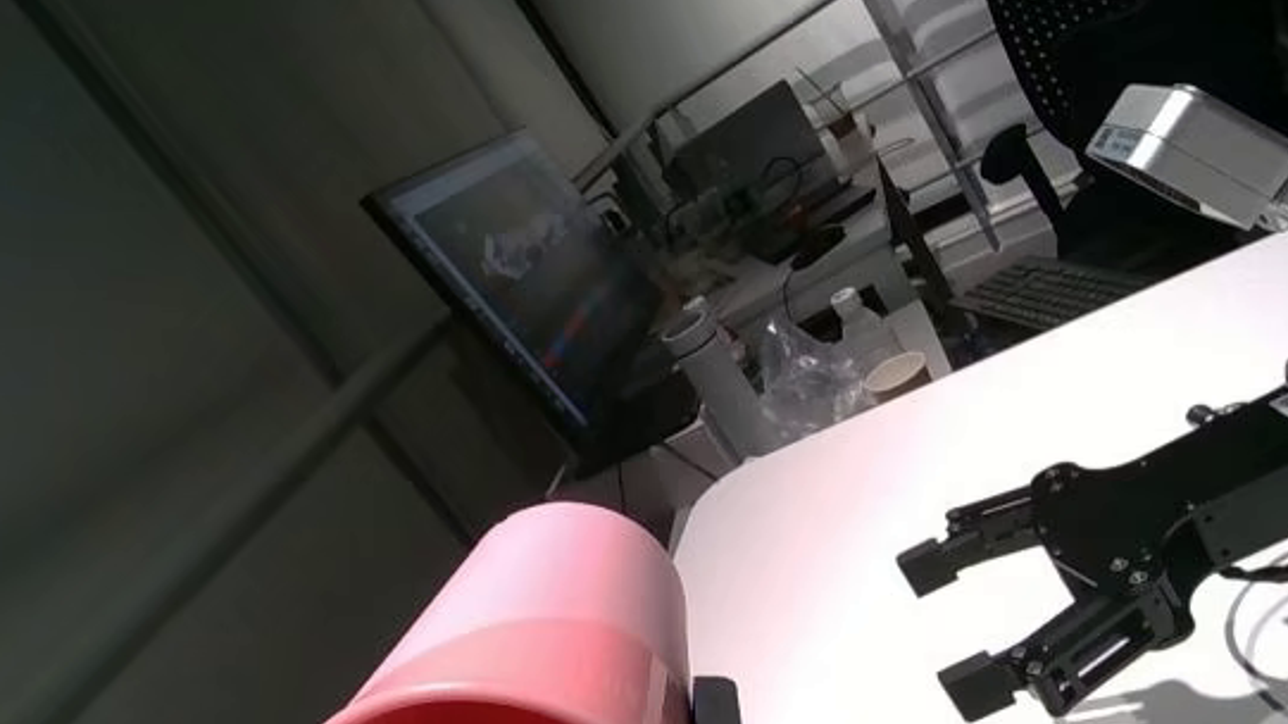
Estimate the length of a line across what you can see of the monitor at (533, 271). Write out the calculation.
Real size ≈ 35.7 cm
Opposite edges: (441, 166), (625, 375)
Size in pixels = √((625 - 441)² + (375 - 166)²) = 278 px
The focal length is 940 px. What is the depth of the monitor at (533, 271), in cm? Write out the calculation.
Depth = focal length · real size / size in pixels = 940 · 35.7 / 278 = 120.7 cm
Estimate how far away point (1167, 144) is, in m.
0.253
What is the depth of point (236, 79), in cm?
151.1
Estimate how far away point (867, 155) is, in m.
1.881
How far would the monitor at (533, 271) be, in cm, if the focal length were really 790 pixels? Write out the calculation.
Depth = focal length · real size / size in pixels = 790 · 35.7 / 278 = 101.4 cm
